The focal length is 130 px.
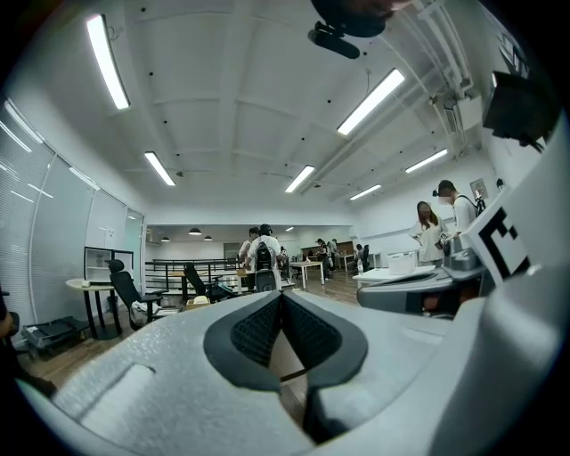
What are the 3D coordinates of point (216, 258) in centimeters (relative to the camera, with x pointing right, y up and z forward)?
(-269.8, -133.3, 520.8)

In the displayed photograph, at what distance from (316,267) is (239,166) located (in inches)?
240.38

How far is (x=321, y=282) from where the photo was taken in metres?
4.59

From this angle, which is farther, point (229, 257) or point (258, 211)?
point (229, 257)

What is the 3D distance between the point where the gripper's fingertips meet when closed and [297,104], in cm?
310.1

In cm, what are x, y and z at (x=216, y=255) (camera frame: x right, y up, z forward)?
(-270.9, -118.9, 524.3)

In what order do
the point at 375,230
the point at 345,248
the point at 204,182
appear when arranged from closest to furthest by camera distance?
the point at 204,182 → the point at 375,230 → the point at 345,248

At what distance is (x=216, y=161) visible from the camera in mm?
3397

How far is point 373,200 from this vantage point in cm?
515.8

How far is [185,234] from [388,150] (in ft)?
25.56

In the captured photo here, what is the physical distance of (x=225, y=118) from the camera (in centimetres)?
219.7

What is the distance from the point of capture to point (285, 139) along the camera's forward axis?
2927 millimetres

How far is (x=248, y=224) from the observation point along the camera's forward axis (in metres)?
4.39

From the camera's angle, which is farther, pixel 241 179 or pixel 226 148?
pixel 241 179

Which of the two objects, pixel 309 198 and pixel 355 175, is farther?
pixel 309 198

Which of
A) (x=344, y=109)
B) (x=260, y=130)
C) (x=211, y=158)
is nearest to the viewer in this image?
(x=344, y=109)

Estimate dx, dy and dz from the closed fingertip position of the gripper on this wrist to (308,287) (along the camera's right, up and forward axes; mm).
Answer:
(864, -1935, 4045)

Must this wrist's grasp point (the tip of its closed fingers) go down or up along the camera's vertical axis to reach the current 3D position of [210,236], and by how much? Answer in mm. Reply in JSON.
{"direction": "down", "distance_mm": 359}

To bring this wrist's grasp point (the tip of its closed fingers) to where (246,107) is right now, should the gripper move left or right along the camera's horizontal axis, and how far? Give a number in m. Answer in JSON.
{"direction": "left", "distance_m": 0.689}

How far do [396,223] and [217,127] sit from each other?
653.5cm

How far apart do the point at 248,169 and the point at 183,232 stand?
12.587 ft

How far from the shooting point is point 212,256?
517.1 cm

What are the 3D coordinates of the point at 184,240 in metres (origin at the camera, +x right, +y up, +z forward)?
(-4.081, -0.563, 4.953)

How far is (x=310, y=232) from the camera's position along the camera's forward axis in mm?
6341

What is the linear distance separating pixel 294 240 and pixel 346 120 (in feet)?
17.15

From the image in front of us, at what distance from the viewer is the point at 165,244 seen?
15.100 ft

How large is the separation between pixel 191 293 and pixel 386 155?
7.15m
